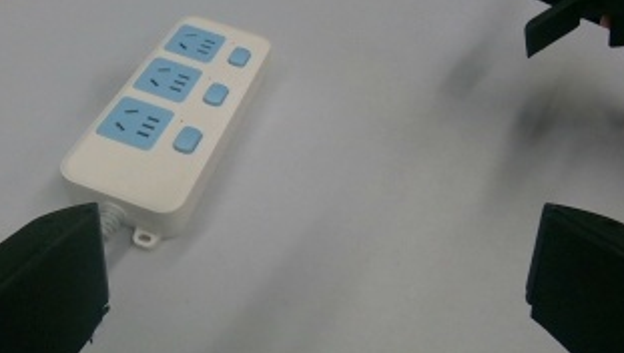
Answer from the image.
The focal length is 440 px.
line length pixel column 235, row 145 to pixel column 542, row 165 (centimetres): 22.9
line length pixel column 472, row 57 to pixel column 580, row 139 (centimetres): 11.3
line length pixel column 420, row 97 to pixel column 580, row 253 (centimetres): 29.4
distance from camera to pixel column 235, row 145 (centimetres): 28.9
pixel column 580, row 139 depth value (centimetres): 36.7
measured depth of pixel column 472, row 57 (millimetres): 406
